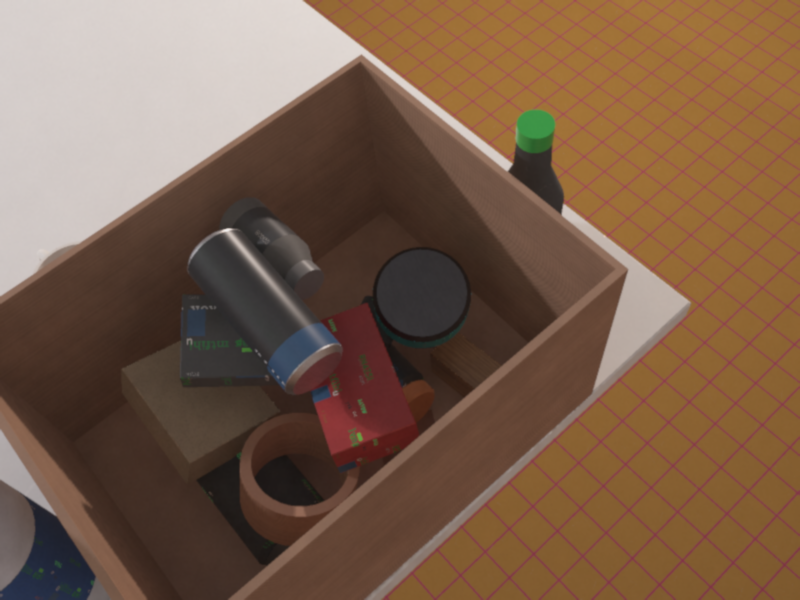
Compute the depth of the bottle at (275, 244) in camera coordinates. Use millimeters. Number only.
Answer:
677
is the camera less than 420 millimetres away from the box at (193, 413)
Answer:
no
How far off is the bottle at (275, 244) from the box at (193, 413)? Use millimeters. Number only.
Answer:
151
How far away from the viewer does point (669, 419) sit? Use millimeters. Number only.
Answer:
1481
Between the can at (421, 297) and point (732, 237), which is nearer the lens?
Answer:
can at (421, 297)
